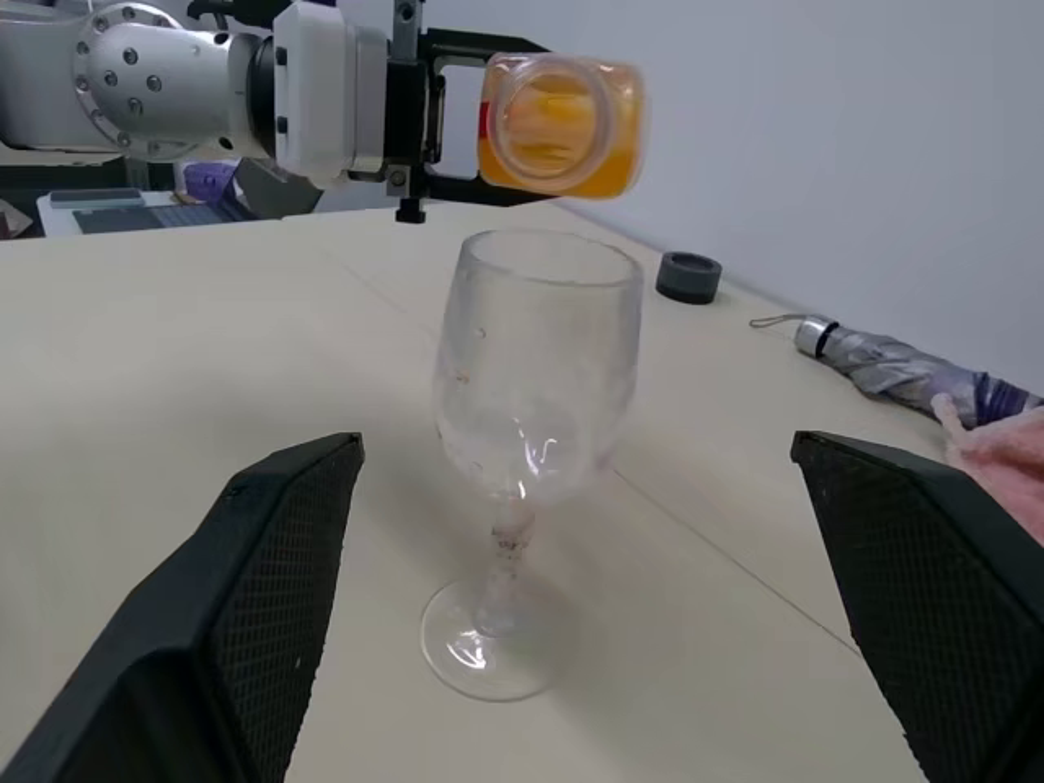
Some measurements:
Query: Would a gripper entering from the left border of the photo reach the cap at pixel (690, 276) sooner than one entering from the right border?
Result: no
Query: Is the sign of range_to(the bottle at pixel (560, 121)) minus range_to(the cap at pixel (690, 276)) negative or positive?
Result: negative
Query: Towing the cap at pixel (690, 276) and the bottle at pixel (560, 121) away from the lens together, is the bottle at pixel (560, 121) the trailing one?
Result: yes
